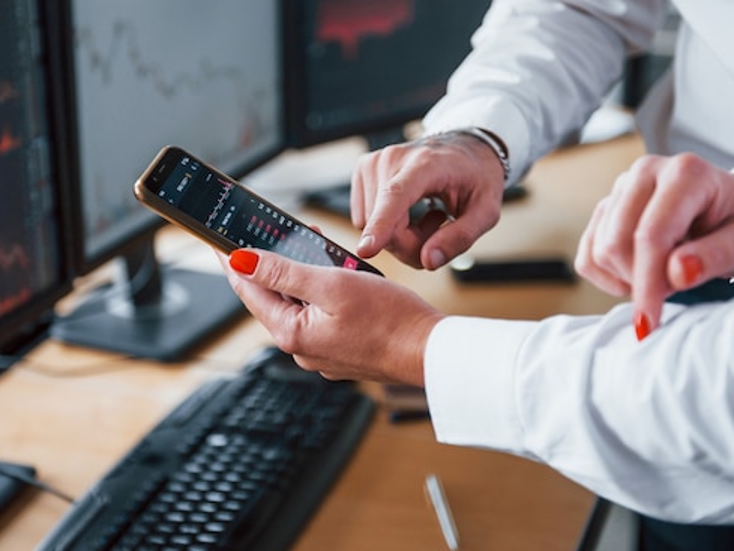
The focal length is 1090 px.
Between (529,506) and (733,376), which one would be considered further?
(529,506)

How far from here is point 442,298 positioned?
1.43 meters

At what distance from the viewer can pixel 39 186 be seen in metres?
1.09

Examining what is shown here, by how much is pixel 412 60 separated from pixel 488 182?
0.68 metres

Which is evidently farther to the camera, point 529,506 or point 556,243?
point 556,243

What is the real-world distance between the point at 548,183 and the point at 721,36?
740 mm

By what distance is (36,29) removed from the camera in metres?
1.04

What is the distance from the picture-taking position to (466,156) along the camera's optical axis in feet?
3.41

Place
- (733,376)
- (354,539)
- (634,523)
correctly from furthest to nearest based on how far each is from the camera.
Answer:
(634,523)
(354,539)
(733,376)

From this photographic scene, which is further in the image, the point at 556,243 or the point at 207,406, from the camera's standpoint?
the point at 556,243

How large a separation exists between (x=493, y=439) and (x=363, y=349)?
116 mm

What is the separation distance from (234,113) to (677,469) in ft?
2.88

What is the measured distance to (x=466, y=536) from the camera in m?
0.99

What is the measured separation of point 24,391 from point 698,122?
827 millimetres

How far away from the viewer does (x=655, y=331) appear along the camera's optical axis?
72 centimetres

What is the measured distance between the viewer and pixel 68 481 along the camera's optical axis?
106 cm

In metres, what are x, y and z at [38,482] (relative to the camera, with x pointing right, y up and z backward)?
(-0.32, -0.20, -1.05)

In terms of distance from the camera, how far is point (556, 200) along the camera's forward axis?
177 cm

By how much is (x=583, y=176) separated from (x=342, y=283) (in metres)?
1.13

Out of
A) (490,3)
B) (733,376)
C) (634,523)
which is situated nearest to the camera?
(733,376)

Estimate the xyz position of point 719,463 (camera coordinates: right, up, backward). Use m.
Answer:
(0.22, -0.12, -0.68)

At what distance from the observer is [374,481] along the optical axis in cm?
107

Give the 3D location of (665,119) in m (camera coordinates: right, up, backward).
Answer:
(0.37, 0.20, -1.39)
